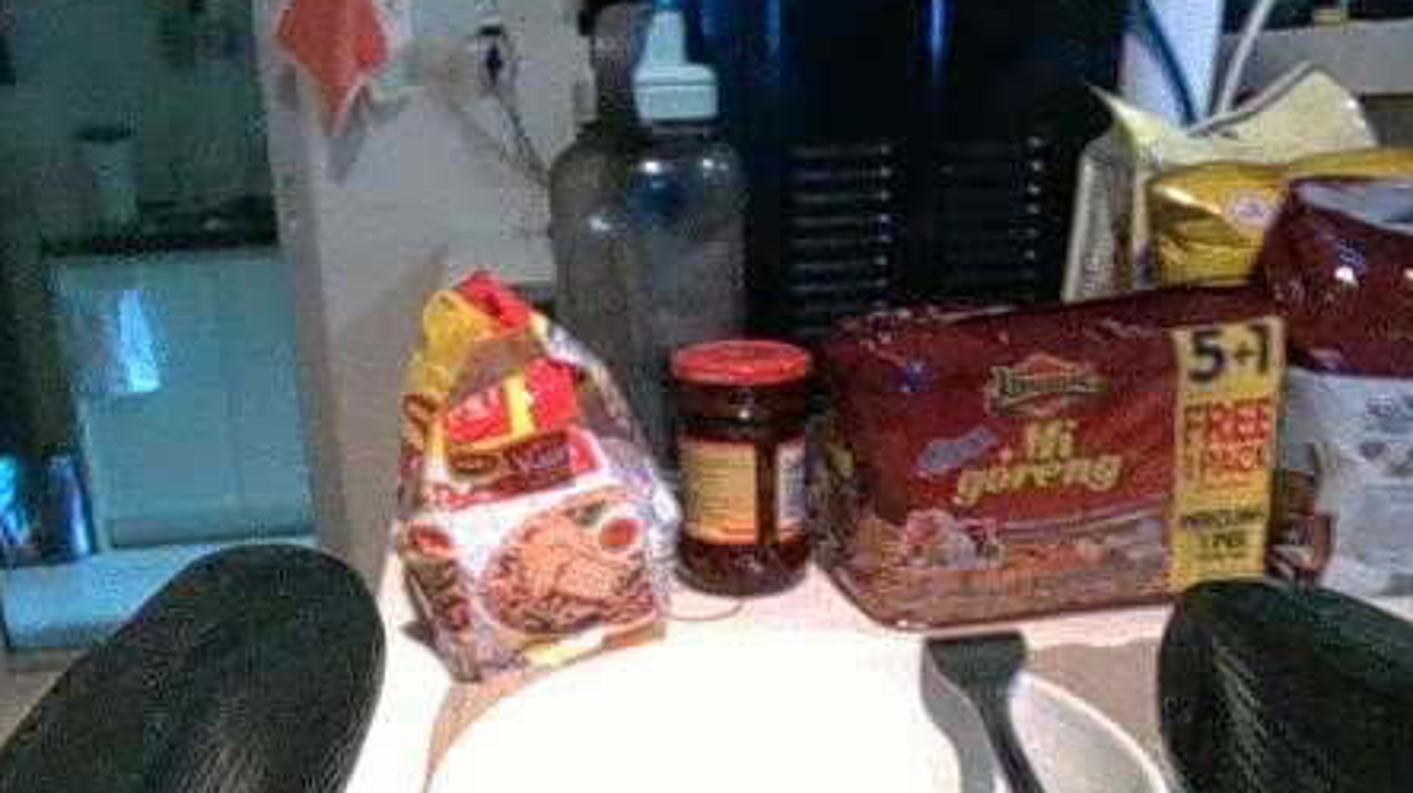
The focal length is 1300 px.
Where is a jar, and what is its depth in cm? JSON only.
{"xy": [739, 383], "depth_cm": 57.1}
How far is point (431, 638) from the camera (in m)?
0.559
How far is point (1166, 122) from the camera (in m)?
0.686
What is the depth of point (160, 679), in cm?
7.5
